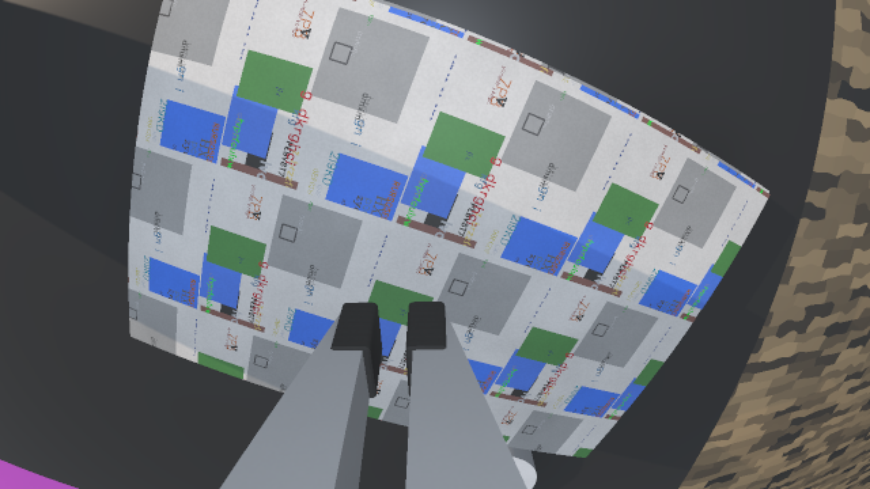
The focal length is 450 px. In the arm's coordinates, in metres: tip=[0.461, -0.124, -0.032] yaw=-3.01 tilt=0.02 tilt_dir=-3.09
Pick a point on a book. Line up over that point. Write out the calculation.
Book: at (416, 203)
Going straight down, the gripper lands at: (400, 258)
Error right in the picture ≈ 0.005 m
Error up in the picture ≈ 0.018 m
Picture right, in the arm's axes = (cos(yaw), sin(yaw)) = (cos(-3.01), sin(-3.01)) = (-0.991, -0.131)
Picture up, in the arm's axes = (-sin(yaw), cos(yaw)) = (0.131, -0.991)
Move = error right × picture right + error up × picture up = 0.005 × (-0.991, -0.131) + 0.018 × (0.131, -0.991) = (-0.003, -0.018) m
Target = tip + move = (0.461, -0.124) + (-0.003, -0.018) = (0.458, -0.142) m
Distance to move = √((-0.003)² + (-0.018)²) = 0.018 m
Already lined up (within 0.02 m)? 0.018 < 0.02, so yes
